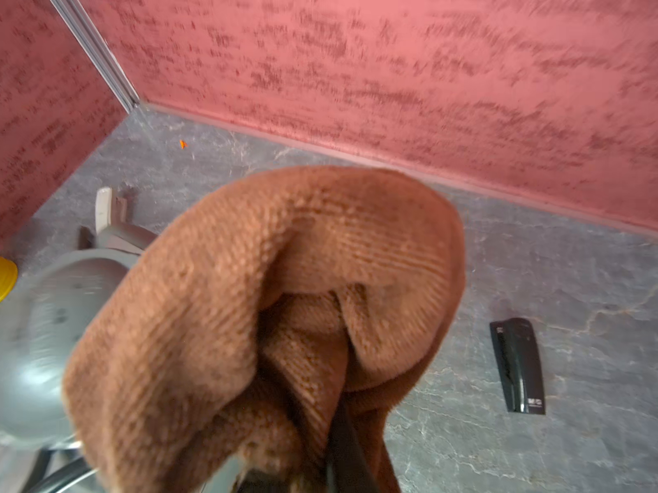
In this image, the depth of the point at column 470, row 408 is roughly 15 inches.
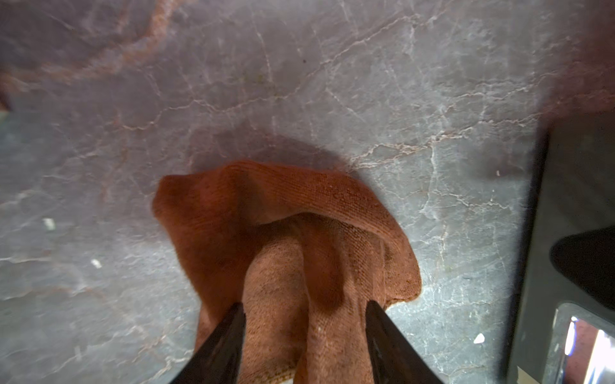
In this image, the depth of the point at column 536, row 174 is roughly 6 inches.
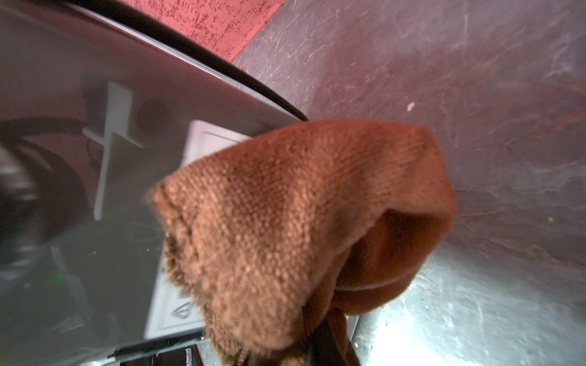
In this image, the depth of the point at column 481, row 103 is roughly 6 inches.
